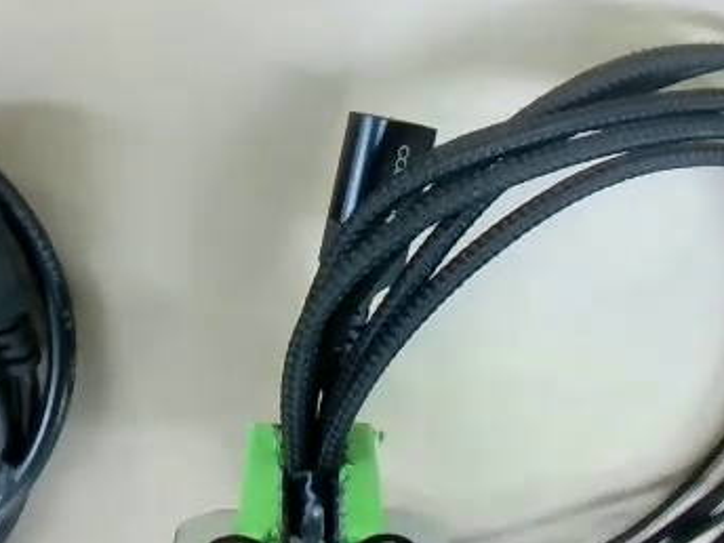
In the comparison between pixel x=531, y=95 and pixel x=699, y=445, the closer to the camera is pixel x=531, y=95.
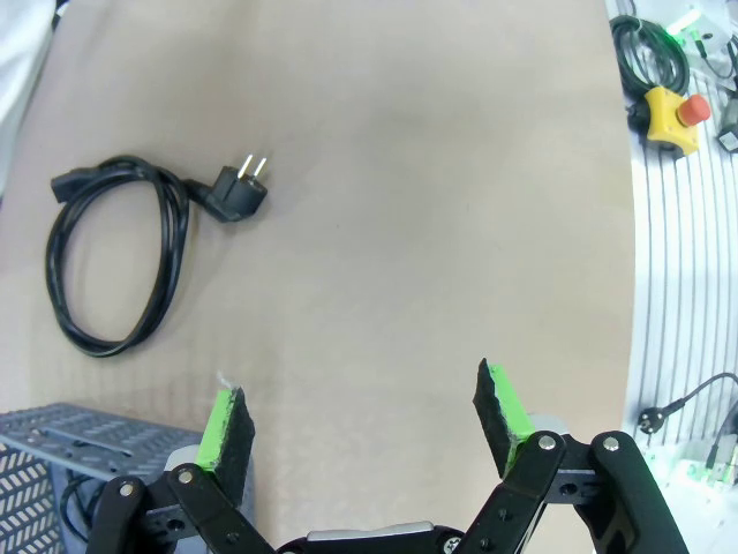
In the comparison between pixel x=234, y=65 and pixel x=623, y=52, the closer to the camera is pixel x=234, y=65.
